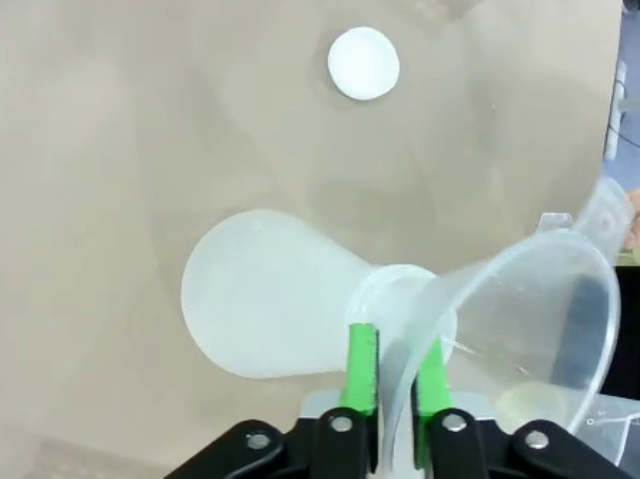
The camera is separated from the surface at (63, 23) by 278mm.
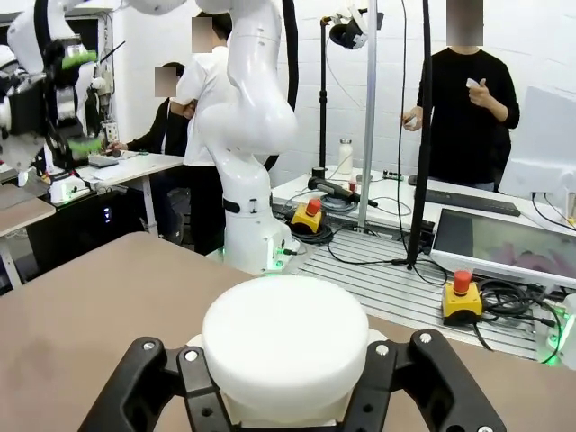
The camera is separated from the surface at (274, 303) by 98mm.
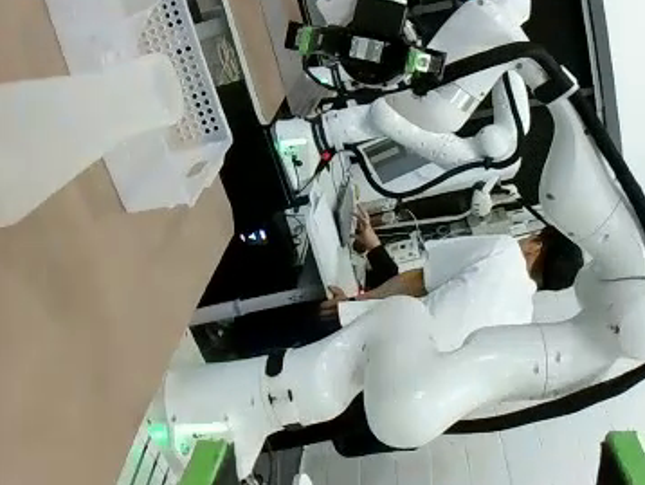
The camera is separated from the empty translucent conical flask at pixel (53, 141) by 401mm.
